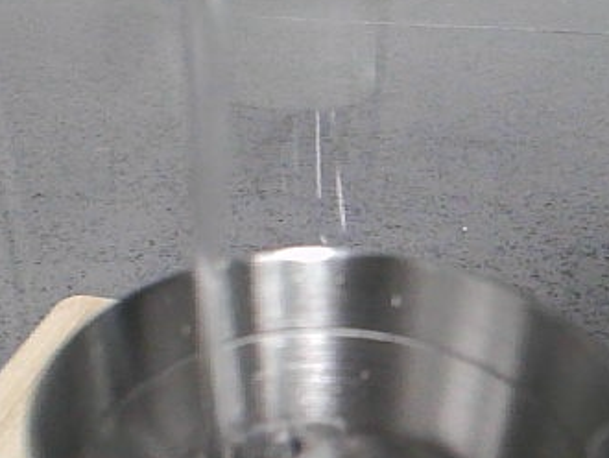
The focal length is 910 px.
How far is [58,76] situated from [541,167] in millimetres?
339

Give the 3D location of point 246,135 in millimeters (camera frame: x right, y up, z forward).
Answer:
(-35, 56, 548)

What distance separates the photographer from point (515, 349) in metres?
0.131

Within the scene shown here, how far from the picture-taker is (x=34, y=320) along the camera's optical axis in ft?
1.236

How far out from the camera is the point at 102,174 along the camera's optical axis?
0.499 meters

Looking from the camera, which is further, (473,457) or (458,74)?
(458,74)

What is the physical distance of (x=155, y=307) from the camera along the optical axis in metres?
0.134

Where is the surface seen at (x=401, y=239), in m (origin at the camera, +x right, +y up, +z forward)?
(0.047, -0.005, 0.435)

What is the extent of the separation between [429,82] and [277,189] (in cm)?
19.5

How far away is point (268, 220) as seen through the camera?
0.452 metres

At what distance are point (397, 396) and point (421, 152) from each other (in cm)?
39.4

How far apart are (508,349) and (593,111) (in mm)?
485

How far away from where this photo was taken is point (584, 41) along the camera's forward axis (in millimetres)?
710

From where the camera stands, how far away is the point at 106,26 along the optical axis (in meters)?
0.744

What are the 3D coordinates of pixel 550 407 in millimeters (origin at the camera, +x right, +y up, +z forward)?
(34, -24, 124)

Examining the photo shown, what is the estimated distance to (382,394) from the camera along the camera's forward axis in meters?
0.142

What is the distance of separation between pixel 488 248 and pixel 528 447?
30.8 cm

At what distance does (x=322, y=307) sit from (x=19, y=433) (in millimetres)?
179

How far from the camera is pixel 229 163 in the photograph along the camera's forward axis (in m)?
0.514

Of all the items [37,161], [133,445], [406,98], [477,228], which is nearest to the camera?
[133,445]

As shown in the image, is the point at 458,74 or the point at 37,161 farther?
the point at 458,74

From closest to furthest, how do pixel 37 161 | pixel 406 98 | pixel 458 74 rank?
pixel 37 161, pixel 406 98, pixel 458 74
